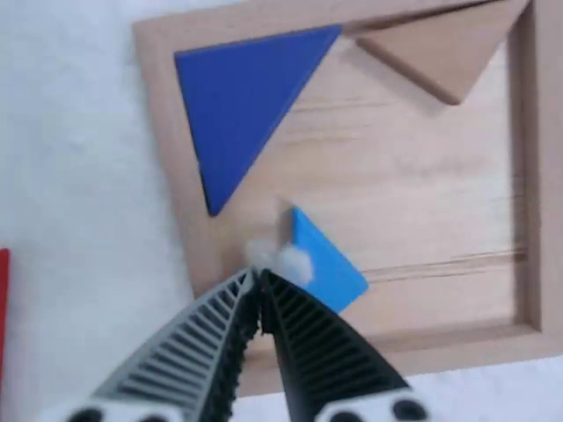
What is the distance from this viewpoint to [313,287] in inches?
5.17

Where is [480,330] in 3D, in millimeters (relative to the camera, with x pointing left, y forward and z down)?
(-69, 139, 41)

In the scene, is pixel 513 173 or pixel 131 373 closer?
pixel 131 373

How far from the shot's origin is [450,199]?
0.13 m

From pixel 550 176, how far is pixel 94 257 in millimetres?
152

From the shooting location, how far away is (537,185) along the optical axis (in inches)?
5.00

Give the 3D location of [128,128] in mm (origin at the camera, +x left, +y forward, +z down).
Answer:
(49, 128, -27)

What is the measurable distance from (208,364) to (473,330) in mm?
98

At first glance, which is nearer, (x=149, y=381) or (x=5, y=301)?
(x=149, y=381)

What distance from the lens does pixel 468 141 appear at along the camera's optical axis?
0.418 ft

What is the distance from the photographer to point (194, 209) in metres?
0.13

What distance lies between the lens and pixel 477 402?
0.15m

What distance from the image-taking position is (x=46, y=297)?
0.14 metres

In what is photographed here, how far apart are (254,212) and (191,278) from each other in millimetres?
30

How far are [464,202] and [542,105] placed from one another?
0.120 feet

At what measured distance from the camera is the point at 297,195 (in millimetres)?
130

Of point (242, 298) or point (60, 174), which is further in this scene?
point (60, 174)
